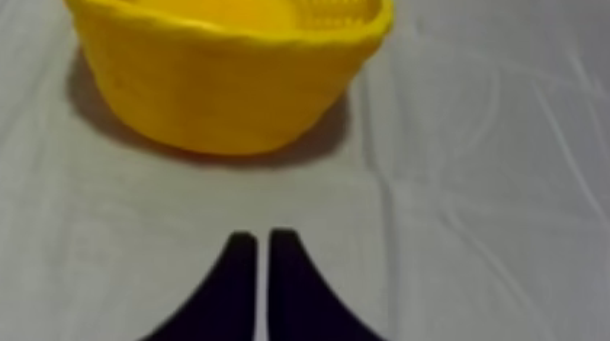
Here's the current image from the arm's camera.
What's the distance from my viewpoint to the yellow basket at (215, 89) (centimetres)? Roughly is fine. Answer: 28 cm
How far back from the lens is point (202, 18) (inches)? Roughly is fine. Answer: 16 in
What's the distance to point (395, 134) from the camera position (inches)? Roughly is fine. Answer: 15 in
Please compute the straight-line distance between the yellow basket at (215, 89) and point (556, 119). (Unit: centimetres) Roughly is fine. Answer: 32 cm
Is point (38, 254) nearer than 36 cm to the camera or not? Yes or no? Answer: yes
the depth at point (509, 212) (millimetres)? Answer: 373 mm
